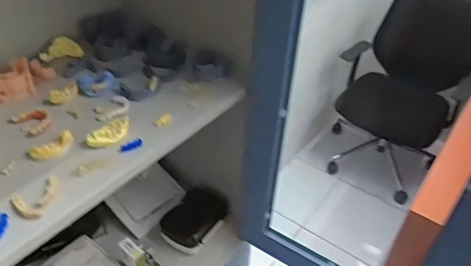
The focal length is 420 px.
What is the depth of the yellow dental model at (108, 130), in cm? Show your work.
Edge pixels: (85, 144), (130, 120)
Real size ≈ 7.1 cm
Size in pixels = sqrt((130 - 85)^2 + (144 - 120)^2) = 51 px
Distance = focal length * real size / size in pixels = 420 * 7.1 / 51 = 58.5 cm
